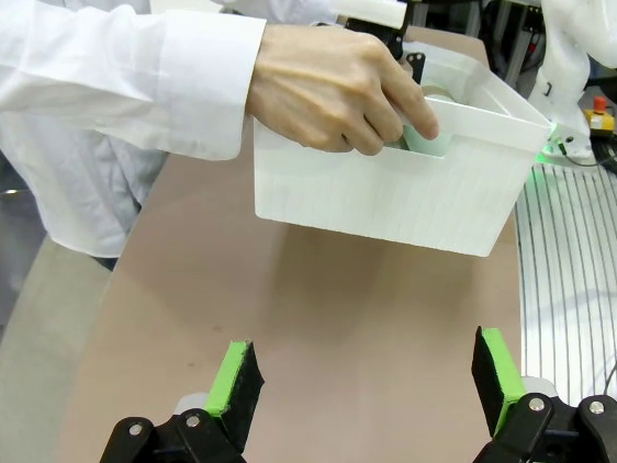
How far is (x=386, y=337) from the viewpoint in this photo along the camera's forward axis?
49.5cm

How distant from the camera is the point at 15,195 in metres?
1.838

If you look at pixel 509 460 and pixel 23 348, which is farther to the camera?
pixel 23 348

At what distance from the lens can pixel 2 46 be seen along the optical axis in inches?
9.59

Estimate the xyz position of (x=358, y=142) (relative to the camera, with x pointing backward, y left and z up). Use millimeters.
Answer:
(-259, -33, 59)

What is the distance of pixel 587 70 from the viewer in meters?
0.663

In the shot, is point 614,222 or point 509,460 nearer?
point 509,460

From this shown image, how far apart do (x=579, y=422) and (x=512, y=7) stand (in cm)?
239.6

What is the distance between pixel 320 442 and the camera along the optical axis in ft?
1.396

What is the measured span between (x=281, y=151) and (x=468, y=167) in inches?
6.41

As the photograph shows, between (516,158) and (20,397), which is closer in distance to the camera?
(516,158)

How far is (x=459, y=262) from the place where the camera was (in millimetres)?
548

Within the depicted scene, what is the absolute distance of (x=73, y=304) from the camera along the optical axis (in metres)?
1.478

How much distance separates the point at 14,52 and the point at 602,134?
1.210 m

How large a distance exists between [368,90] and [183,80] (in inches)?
4.89

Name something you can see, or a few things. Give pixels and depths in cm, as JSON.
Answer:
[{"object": "red stop button", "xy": [598, 104], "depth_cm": 83.2}]

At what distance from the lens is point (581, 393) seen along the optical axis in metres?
0.544

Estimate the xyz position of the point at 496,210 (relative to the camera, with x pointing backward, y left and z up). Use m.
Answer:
(-0.348, -0.178, 0.020)
